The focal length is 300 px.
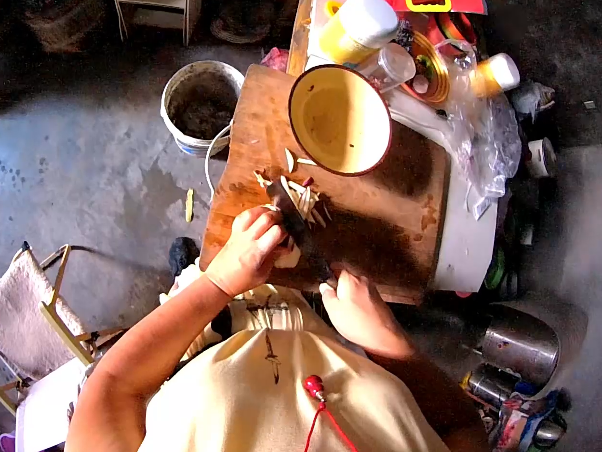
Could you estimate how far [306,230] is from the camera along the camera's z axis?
488 mm

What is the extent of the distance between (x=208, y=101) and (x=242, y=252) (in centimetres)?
91.6

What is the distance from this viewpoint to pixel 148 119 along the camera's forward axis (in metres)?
1.161

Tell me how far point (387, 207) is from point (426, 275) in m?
0.195

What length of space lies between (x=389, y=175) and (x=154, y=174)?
103.5 centimetres

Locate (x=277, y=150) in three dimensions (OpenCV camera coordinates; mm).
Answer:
(-38, -124, 473)

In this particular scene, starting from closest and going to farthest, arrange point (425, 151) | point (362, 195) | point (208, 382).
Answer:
point (208, 382) < point (362, 195) < point (425, 151)

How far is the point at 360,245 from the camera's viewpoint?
54.2 centimetres

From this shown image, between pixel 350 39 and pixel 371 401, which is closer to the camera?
pixel 371 401

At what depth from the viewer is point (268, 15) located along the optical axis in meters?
1.289

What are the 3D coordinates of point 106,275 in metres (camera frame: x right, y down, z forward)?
(-0.892, 0.235, 1.144)

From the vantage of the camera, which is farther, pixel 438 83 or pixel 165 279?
pixel 165 279

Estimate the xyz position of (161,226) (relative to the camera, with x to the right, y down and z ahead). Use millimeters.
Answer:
(-620, 2, 1214)

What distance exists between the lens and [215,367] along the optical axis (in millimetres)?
230

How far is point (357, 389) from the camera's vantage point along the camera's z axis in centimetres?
23.3

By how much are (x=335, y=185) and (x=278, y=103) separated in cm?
17.2

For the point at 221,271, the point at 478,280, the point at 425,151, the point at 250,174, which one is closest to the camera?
the point at 221,271

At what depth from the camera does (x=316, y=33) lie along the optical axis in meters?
0.511

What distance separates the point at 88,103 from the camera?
105.4 centimetres

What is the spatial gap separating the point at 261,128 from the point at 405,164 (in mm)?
303

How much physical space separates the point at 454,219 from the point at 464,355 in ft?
8.201

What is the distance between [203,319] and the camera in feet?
1.206

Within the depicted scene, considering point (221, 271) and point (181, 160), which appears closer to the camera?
point (221, 271)
